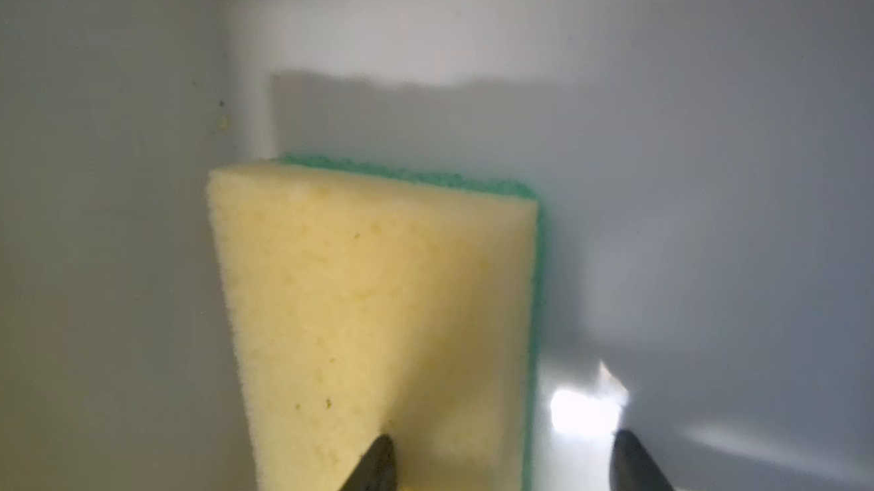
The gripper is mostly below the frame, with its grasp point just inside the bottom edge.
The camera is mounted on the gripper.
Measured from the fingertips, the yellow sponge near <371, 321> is 1.6 inches away.
